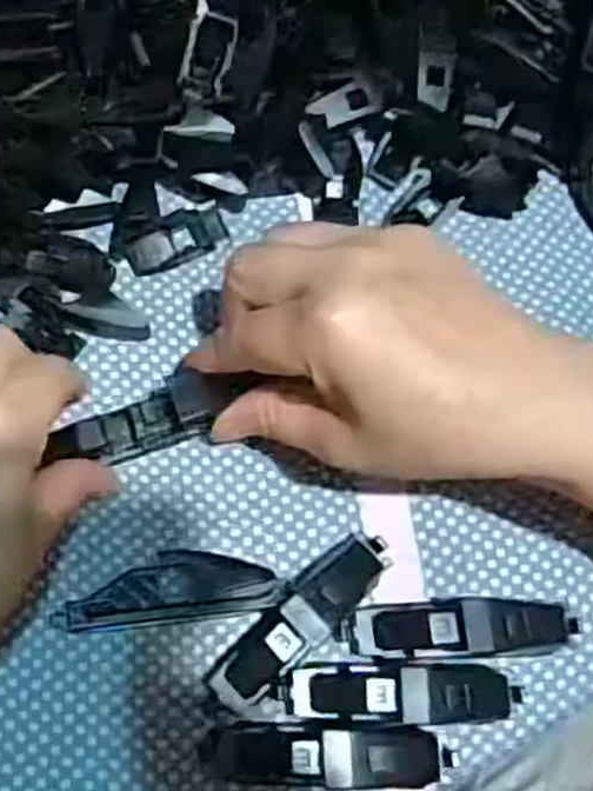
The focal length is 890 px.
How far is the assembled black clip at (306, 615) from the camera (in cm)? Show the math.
Endpoints: (217, 705), (381, 541)
True size ~ 7.9 cm
Size in pixels = sqrt((381 - 217)**2 + (705 - 541)**2) = 232 px
Distance from the camera = focal length * true size / size in pixels = 890 * 7.9 / 232 = 30.3 cm
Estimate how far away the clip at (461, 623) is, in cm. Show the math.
Endpoints: (346, 628), (579, 628)
True size ~ 8.0 cm
Size in pixels = 579 - 346 = 233 px
Distance from the camera = focal length * true size / size in pixels = 890 * 8.0 / 233 = 30.6 cm
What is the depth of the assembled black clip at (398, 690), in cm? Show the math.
Endpoints: (276, 695), (520, 695)
True size ~ 8.0 cm
Size in pixels = 520 - 276 = 244 px
Distance from the camera = focal length * true size / size in pixels = 890 * 8.0 / 244 = 29.2 cm
